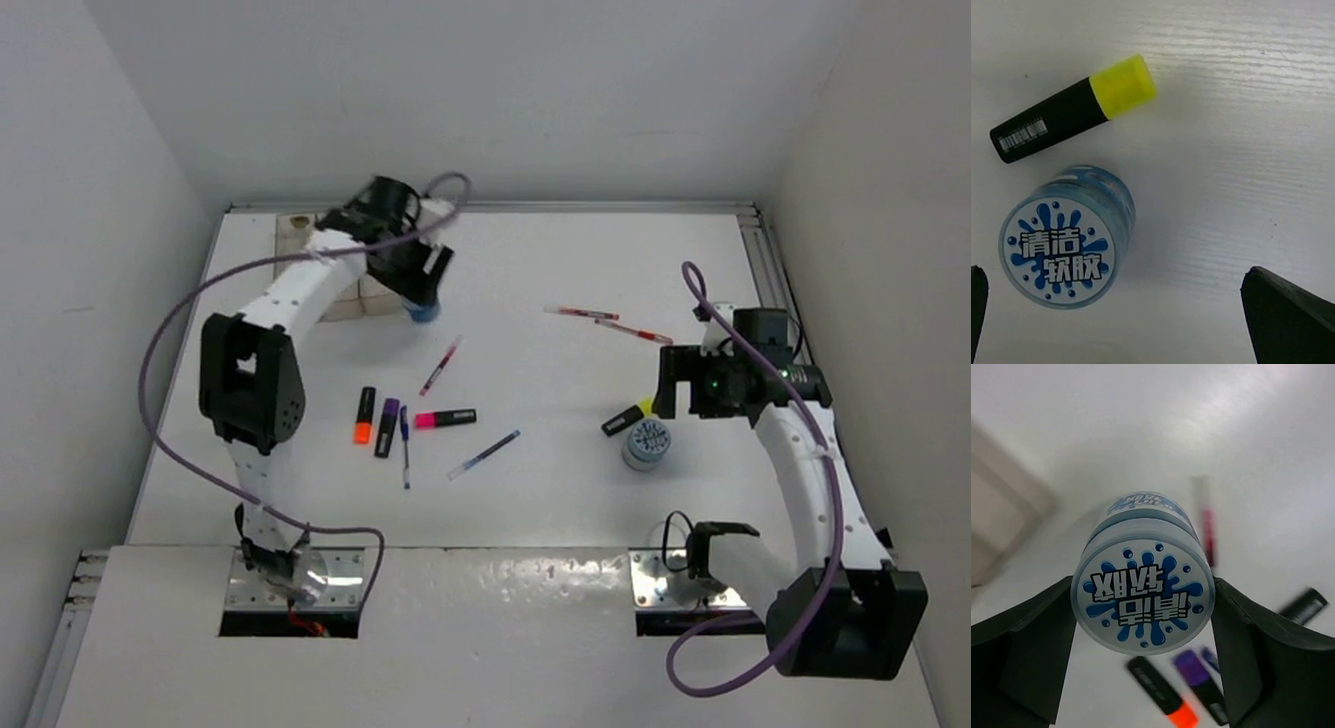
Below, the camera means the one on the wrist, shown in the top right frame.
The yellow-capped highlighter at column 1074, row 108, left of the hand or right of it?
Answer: Left
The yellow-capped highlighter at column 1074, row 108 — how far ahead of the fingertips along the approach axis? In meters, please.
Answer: 0.127 m
